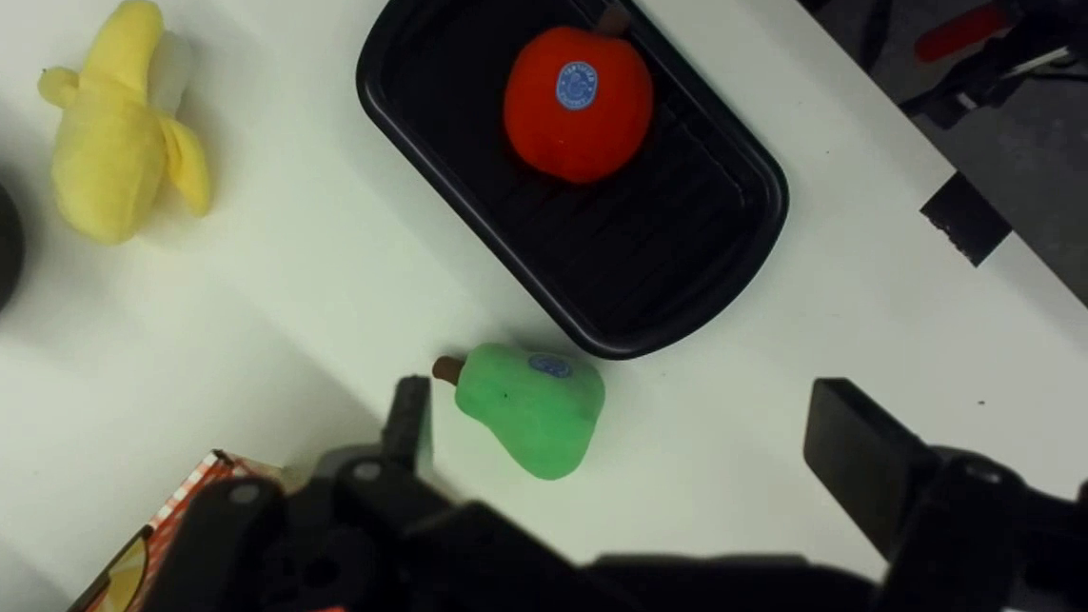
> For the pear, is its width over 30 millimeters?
yes
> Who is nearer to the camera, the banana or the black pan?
the banana
